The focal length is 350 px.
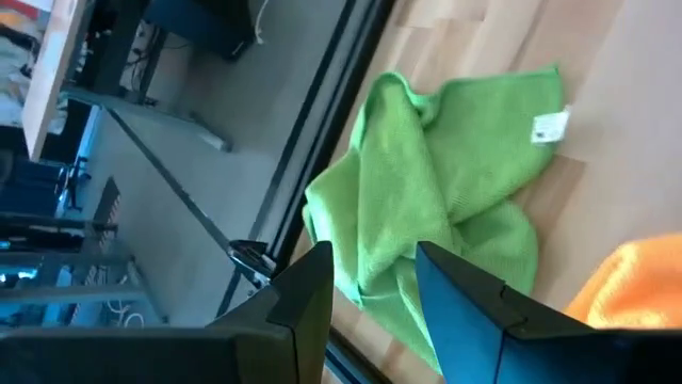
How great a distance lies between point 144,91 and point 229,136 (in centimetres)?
97.5

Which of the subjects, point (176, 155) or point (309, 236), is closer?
point (309, 236)

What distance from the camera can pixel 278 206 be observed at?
5.696ft

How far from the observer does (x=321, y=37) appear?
1.739 metres

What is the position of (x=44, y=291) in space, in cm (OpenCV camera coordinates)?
(-185.9, 59.5, 211.8)

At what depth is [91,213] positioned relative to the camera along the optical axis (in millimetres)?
3754

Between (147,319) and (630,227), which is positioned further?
(147,319)

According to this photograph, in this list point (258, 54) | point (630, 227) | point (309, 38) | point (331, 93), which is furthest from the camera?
point (258, 54)

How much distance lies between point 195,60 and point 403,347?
2.874 m

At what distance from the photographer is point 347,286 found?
10.62 inches

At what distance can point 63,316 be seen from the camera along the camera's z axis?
2.612 meters

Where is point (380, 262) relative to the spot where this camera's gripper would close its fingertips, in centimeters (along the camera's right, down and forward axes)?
(1.6, 2.8, 13.4)

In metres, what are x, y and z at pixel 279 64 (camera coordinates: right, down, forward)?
(-0.361, -0.736, 1.934)

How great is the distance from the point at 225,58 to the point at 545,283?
7.751ft

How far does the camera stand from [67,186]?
3.829 m

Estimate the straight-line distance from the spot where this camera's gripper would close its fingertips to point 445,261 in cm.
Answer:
2.7

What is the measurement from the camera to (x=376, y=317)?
276 millimetres

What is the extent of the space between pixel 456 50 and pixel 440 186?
4.89 inches

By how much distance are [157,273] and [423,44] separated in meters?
2.717

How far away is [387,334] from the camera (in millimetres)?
289

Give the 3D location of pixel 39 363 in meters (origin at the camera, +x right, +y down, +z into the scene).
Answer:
(-0.032, 0.018, 0.036)

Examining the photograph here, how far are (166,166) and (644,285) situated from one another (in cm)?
295.1

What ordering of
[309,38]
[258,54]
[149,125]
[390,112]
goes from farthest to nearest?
[149,125] > [258,54] > [309,38] > [390,112]

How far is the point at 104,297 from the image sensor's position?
2.334 meters

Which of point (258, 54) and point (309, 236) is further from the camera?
point (258, 54)

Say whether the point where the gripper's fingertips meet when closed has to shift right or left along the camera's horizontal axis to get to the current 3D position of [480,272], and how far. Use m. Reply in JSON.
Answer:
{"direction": "right", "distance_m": 0.022}

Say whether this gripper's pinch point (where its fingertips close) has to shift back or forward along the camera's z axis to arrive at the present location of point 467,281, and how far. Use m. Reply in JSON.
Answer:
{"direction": "back", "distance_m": 0.033}
